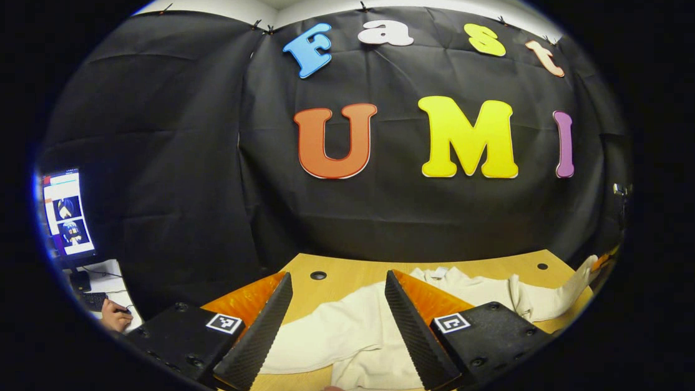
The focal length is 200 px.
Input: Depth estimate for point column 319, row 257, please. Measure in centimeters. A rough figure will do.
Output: 74 cm
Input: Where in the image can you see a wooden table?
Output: column 350, row 272
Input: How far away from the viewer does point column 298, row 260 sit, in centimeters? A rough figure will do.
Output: 71 cm
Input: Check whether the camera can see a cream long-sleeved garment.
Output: yes
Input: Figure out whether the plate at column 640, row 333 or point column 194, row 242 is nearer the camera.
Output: No plate in view, so I can't say.
